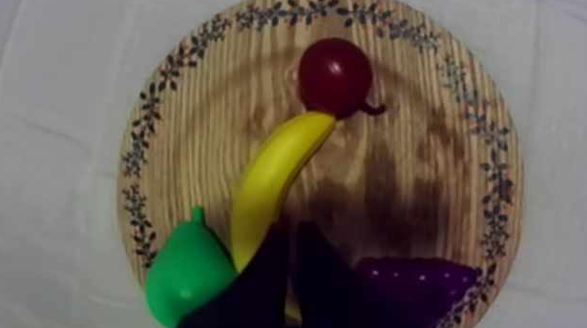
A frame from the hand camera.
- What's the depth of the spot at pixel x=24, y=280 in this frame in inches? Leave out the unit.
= 13.9
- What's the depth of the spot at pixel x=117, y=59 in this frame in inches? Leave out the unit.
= 12.9
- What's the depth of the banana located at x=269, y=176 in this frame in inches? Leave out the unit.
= 9.9
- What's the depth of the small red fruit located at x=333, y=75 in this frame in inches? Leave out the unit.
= 9.2
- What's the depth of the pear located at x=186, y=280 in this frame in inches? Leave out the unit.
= 9.4
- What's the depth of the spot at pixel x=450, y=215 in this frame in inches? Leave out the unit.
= 10.0
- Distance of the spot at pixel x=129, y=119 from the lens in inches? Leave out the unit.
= 11.8
